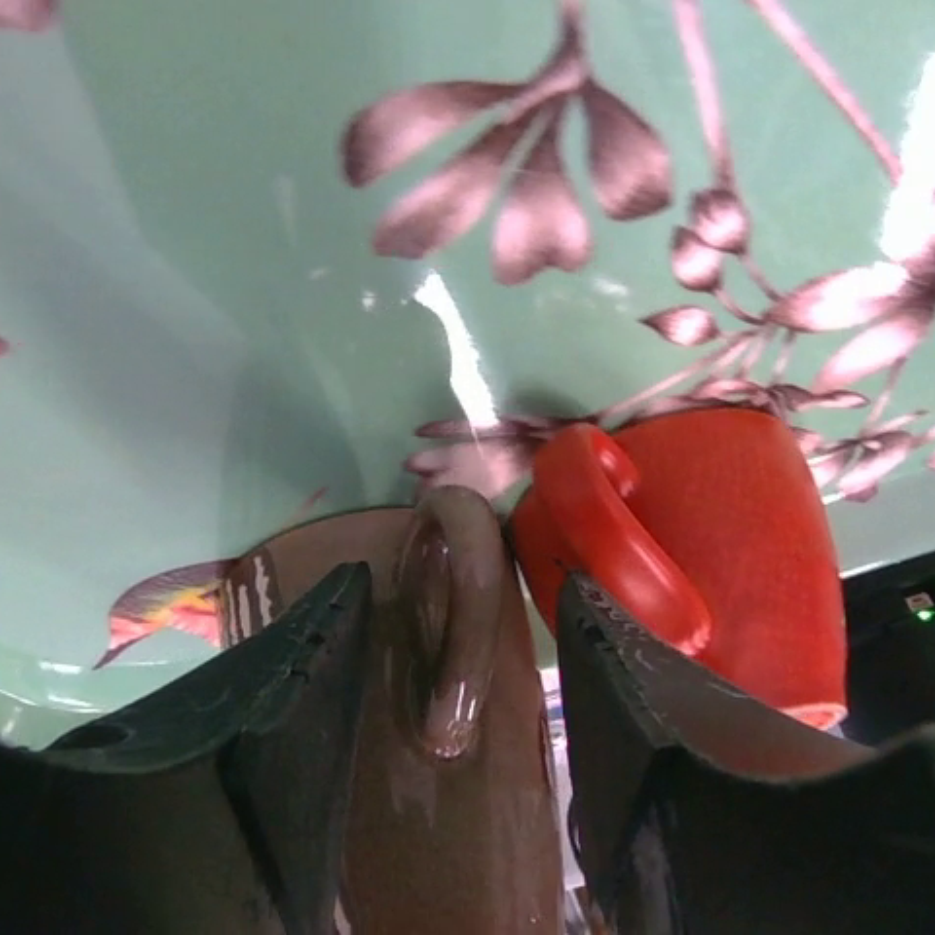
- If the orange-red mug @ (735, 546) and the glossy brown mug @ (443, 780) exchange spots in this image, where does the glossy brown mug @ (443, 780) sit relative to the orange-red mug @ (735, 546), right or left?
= right
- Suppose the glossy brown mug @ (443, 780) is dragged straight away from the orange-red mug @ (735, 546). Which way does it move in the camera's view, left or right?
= left
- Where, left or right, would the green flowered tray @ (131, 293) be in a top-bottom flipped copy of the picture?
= left
